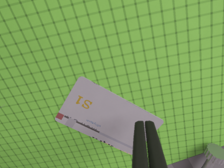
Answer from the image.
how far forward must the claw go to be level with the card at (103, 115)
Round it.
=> Approx. 2 centimeters.
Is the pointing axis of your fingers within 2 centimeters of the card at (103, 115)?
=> No.
